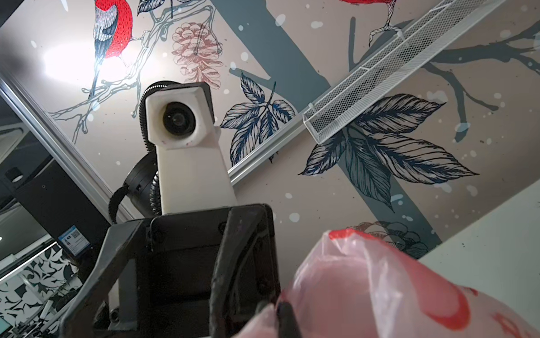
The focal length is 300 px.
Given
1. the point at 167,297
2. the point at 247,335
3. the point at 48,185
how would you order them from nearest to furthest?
the point at 247,335 → the point at 167,297 → the point at 48,185

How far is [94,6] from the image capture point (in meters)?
0.639

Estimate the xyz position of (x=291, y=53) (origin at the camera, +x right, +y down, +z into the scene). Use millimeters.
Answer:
(47, -231, 629)

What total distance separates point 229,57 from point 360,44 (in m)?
0.279

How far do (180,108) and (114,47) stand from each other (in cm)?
59.6

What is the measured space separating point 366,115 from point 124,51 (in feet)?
1.802

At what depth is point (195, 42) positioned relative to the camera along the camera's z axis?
64.2cm

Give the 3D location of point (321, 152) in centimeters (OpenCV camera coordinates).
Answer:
(11.5, -3.8, 67.7)

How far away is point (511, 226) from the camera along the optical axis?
543mm

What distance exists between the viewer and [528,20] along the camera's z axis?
0.570m

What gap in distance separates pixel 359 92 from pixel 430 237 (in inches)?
14.18

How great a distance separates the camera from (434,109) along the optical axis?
0.631 m

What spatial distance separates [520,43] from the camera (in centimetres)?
58.2

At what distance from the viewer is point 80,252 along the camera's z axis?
87.0 centimetres

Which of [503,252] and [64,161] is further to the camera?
[64,161]

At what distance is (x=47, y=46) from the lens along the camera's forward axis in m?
0.670

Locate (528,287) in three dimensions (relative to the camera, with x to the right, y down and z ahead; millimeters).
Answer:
(370, 156, 444)

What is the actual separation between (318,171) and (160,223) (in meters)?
0.529

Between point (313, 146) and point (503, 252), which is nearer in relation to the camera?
point (503, 252)

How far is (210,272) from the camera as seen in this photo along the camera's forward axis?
0.190m

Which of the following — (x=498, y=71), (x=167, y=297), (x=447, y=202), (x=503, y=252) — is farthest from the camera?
(x=447, y=202)

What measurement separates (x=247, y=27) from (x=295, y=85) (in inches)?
6.02

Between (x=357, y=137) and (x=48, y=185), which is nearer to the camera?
(x=357, y=137)
